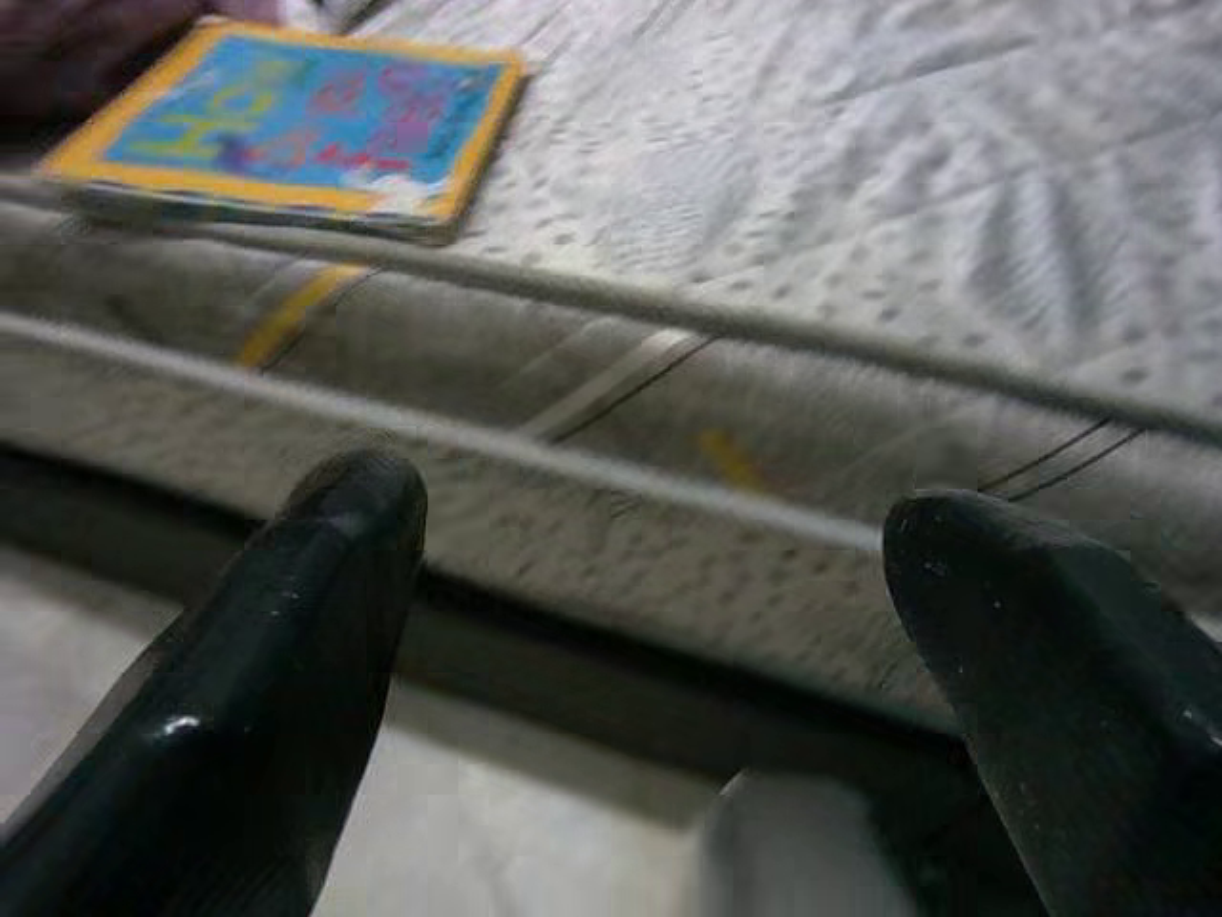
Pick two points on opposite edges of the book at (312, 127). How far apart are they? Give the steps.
Real size ≈ 19.4 cm
Opposite edges: (106, 107), (495, 146)
Size in the image = √((495 - 106)² + (146 - 107)²) = 391 px
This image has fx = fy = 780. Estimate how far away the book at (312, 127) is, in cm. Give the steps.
Distance = focal length × real size / size in the image = 780 × 19.4 / 391 = 38.7 cm
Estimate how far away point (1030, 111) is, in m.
0.384
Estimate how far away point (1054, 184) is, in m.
0.343
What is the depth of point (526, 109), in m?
0.409
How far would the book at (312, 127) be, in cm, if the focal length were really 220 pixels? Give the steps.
Distance = focal length × real size / size in the image = 220 × 19.4 / 391 = 10.9 cm
